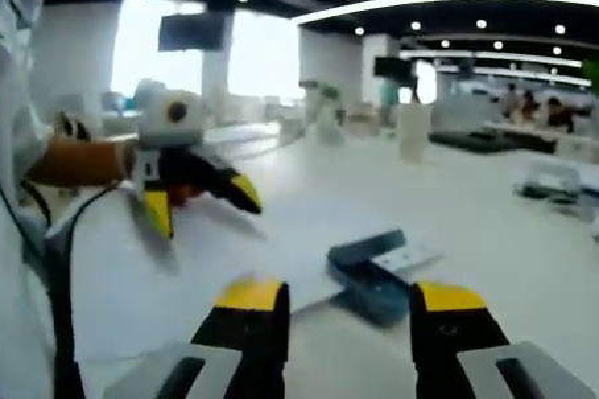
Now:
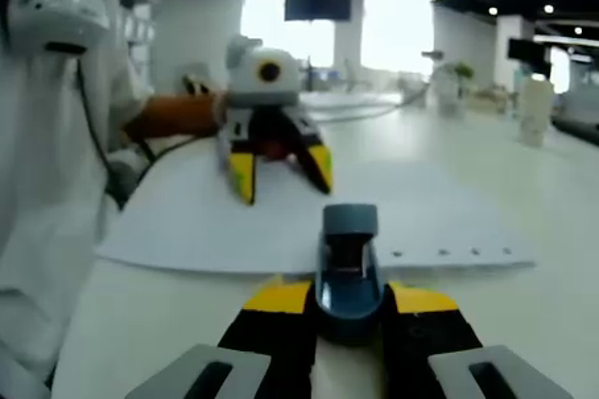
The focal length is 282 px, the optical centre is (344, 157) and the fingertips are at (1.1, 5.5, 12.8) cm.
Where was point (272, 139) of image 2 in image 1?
[183, 178]
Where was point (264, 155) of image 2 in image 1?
[176, 195]
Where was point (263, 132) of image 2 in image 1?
[172, 173]
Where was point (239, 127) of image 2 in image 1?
[149, 168]
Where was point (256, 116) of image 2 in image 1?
[163, 158]
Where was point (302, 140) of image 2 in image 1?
[219, 175]
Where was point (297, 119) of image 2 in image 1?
[207, 156]
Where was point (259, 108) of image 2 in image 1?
[165, 150]
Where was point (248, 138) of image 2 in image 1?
[159, 178]
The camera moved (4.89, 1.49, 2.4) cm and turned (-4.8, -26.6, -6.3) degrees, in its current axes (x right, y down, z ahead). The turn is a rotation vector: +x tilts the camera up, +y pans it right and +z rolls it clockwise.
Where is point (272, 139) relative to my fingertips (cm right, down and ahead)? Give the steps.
Same point in image 1: (183, 178)
Lens distortion: too large to triangulate
Depth ≈ 30.9 cm
Right of the camera ≈ -8.1 cm
Down from the camera ≈ -2.0 cm
Offset = (right, down, depth) - fingertips = (-8.1, -2.0, 30.9) - (1.1, 5.5, 12.8) = (-9.2, -7.5, 18.1) cm
Is that point where the fingertips would close? no
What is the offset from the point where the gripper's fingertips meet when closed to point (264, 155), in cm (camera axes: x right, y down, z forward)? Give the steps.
Same point in image 1: (176, 195)
Lens distortion: too large to triangulate
Depth ≈ 32.0 cm
Right of the camera ≈ -9.3 cm
Down from the camera ≈ -0.2 cm
Offset = (right, down, depth) - fingertips = (-9.3, -0.2, 32.0) - (1.1, 5.5, 12.8) = (-10.4, -5.7, 19.2) cm
Is that point where the fingertips would close? no
